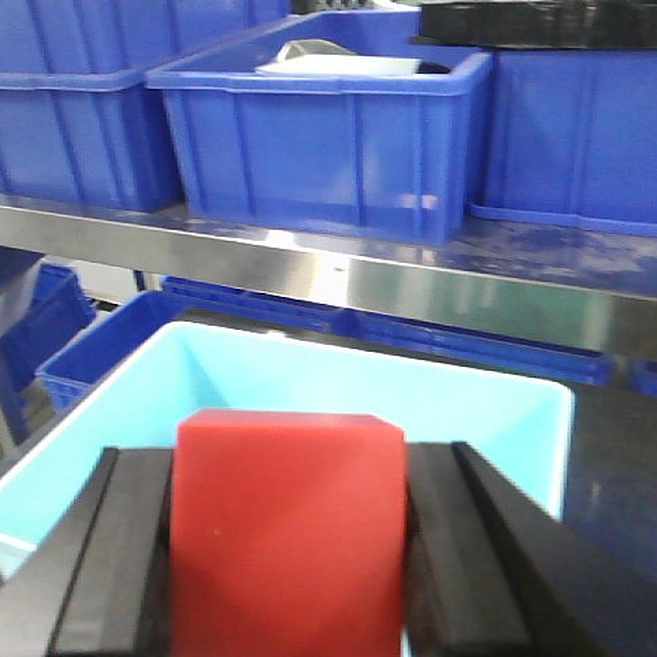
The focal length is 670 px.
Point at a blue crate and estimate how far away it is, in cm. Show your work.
Location: (605, 140)
Edges: (596, 229), (598, 51)
Span in the image = √((598 − 596)² + (229 − 51)²) = 178 px
True span ≈ 17.2 cm
Depth = focal length × true span ÷ span in the image = 670 × 17.2 ÷ 178 = 64.7 cm
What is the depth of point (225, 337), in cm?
55.0
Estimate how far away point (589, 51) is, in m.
0.64
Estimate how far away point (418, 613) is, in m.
0.09
